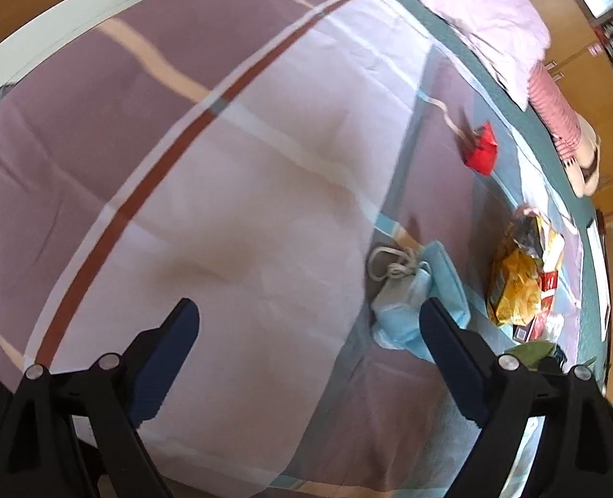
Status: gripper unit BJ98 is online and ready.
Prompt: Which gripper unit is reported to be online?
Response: BJ98

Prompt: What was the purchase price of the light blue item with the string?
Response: Cannot be determined from the photo

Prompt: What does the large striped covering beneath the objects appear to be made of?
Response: Woven fabric

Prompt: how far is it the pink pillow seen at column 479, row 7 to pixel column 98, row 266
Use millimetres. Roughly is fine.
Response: 861 millimeters.

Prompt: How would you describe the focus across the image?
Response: The image is somewhat soft overall, with limited fine detail.

